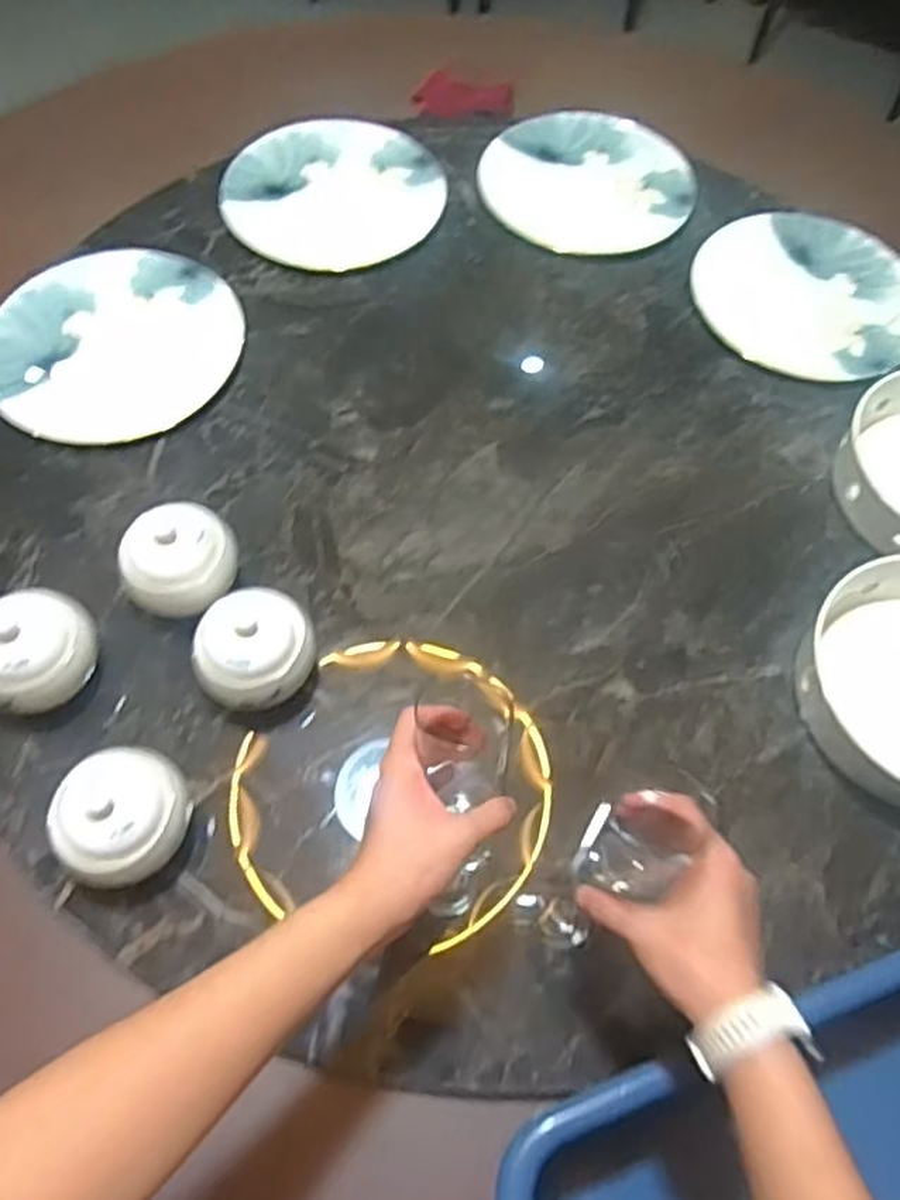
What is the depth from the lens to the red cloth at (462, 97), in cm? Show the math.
Opposite edges: (412, 94), (513, 109)
Physical size across the view ≈ 14.8 cm
Size in the image = √((513 − 412)² + (109 − 94)²) = 102 px
Focal length ≈ 830 px
Distance from the camera = focal length × physical size / size in the image = 830 × 14.8 / 102 = 120.4 cm
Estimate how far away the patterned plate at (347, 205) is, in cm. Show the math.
Opposite edges: (218, 193), (449, 193)
Physical size across the view ≈ 29.8 cm
Size in the image = 449 − 218 = 231 px
Distance from the camera = focal length × physical size / size in the image = 830 × 29.8 / 231 = 107.1 cm
